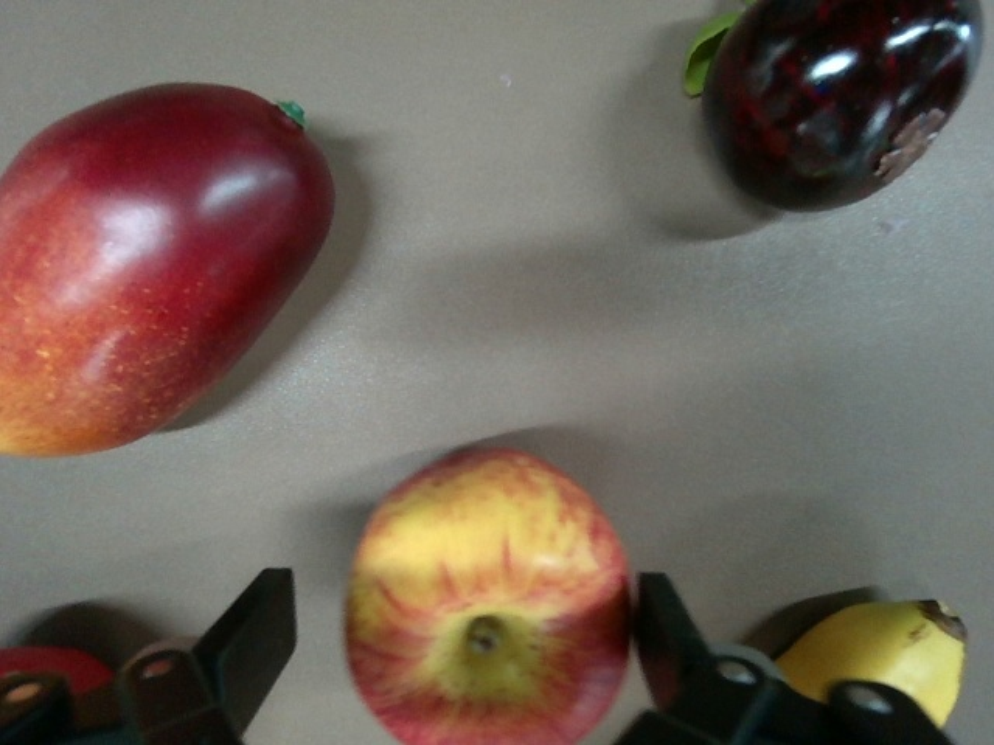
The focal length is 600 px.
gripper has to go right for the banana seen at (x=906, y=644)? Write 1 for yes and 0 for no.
1
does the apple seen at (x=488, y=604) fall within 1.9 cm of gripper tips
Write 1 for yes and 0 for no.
0
